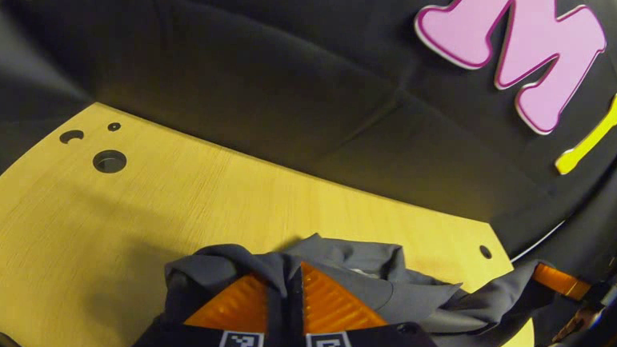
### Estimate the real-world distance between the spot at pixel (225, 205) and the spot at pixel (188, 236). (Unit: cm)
~8.1 cm

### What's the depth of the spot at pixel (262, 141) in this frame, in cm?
~38.6 cm

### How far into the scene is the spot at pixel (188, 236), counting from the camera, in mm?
~287 mm

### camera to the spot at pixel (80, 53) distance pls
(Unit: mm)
~222 mm

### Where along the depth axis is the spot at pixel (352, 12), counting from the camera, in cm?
~21.2 cm

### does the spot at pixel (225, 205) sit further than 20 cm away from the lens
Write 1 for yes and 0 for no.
1

